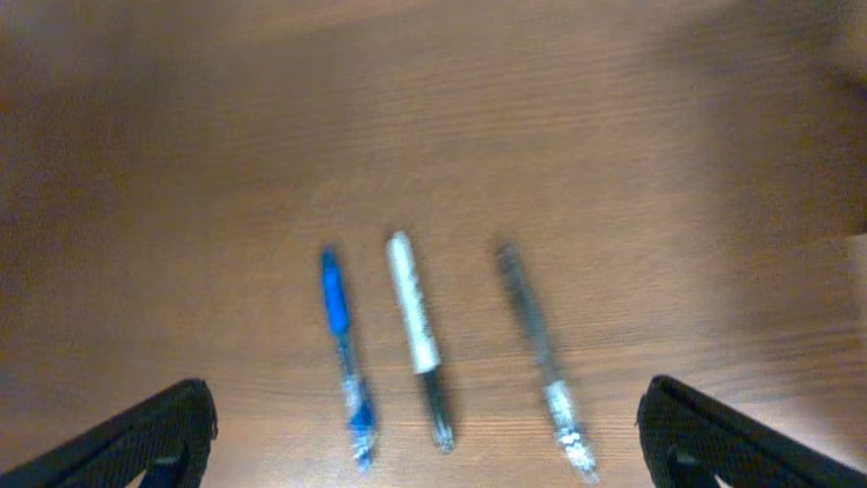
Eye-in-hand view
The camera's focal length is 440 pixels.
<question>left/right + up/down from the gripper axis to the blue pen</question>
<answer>left 4.8 centimeters, then down 14.4 centimeters</answer>
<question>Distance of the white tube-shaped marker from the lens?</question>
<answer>approximately 27.7 centimeters</answer>
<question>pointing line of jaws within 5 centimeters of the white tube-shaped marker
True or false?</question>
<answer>false</answer>
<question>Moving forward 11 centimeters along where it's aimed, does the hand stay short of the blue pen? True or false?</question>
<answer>true</answer>
